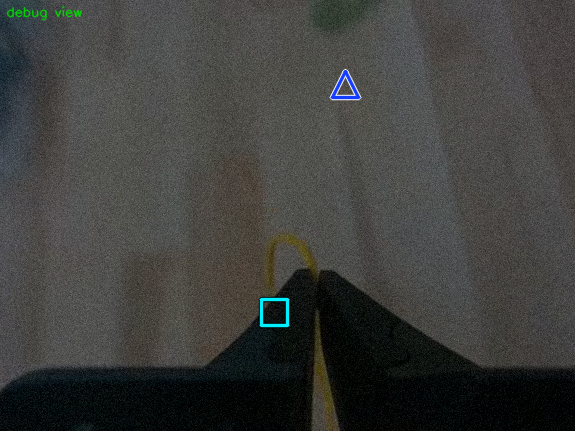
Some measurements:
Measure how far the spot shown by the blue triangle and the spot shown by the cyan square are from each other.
roughly 159 mm
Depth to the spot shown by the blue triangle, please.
roughly 206 mm
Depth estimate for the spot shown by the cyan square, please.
roughly 78 mm
